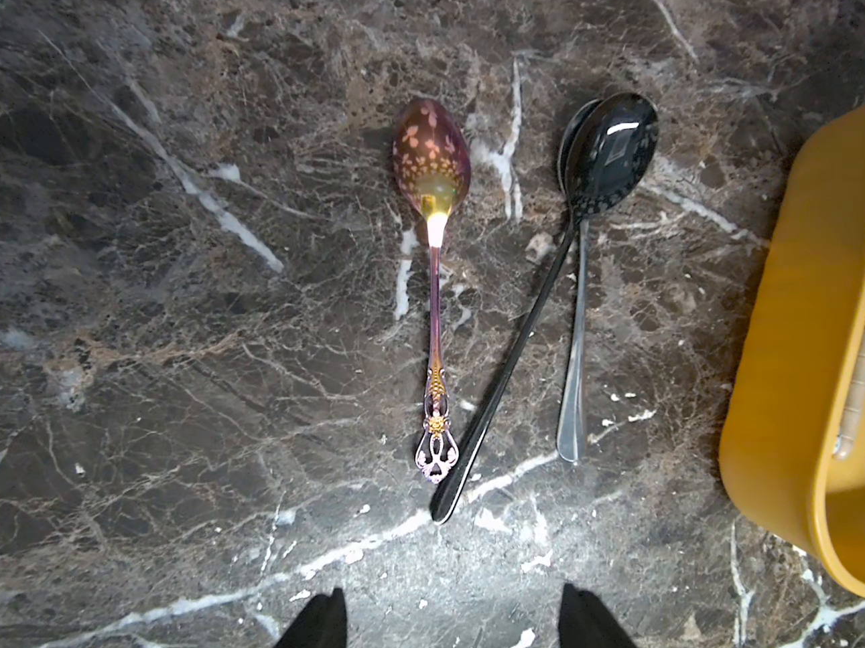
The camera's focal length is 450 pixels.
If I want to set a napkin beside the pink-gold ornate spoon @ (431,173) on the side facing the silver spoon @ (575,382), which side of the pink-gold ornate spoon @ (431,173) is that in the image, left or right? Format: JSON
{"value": "right"}
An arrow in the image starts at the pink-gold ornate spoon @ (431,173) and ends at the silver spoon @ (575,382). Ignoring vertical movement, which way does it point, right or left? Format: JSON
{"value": "right"}
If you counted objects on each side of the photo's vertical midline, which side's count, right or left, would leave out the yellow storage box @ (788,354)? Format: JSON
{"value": "left"}
